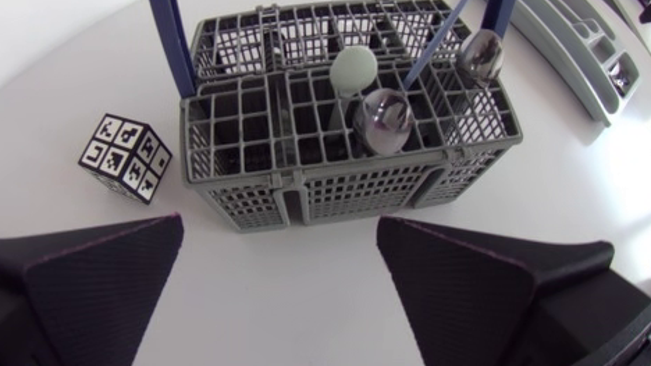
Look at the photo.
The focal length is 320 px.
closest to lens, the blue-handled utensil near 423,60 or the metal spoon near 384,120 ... The metal spoon.
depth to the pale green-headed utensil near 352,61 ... 0.14 meters.
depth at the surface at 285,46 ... 0.21 meters.
